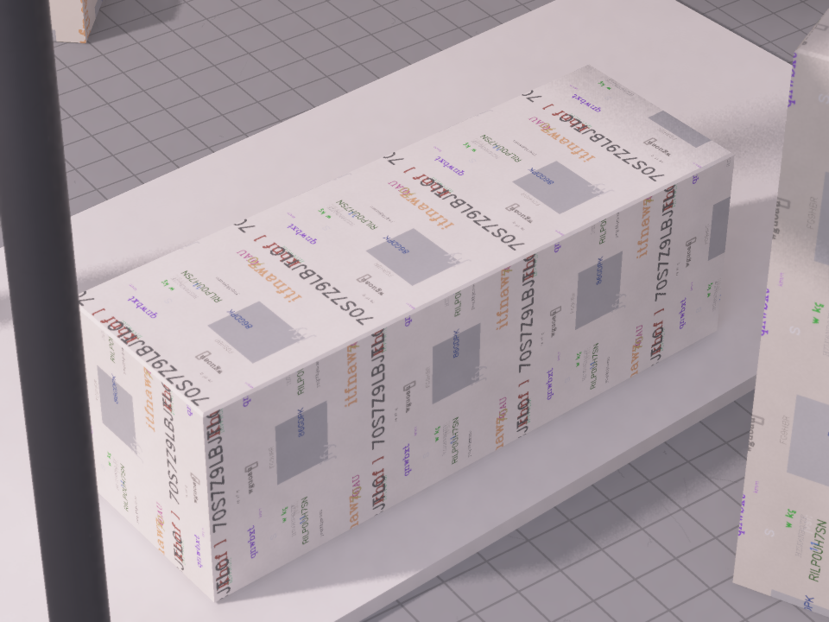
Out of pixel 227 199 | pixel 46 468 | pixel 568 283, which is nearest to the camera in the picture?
pixel 46 468

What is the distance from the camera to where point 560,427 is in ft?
2.499

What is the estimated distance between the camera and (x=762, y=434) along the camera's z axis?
0.678 m

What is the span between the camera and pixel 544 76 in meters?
0.921

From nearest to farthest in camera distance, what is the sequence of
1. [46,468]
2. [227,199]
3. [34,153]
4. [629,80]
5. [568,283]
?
[34,153]
[46,468]
[568,283]
[227,199]
[629,80]

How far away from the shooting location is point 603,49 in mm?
936

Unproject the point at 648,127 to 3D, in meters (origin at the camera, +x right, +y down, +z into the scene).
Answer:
(0.073, -0.057, 0.767)

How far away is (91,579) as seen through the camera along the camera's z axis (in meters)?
0.604

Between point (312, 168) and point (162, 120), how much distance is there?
0.226 ft

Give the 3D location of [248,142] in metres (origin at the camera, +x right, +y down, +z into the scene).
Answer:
(-0.060, -0.061, 0.885)

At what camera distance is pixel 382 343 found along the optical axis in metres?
0.691

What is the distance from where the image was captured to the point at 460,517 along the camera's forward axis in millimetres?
729

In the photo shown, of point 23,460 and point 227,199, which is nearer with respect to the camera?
point 23,460

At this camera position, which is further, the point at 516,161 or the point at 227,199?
the point at 227,199

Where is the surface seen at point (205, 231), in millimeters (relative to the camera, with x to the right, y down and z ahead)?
(-71, -27, 842)

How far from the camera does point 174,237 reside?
839mm

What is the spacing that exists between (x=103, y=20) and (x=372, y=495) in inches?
12.29

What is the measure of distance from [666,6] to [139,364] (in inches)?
14.15

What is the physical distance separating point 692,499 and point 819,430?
0.085 meters

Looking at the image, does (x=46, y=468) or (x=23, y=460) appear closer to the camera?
(x=46, y=468)

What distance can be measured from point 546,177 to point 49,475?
0.221 m

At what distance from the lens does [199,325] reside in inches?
27.06

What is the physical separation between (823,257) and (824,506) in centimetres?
8.3
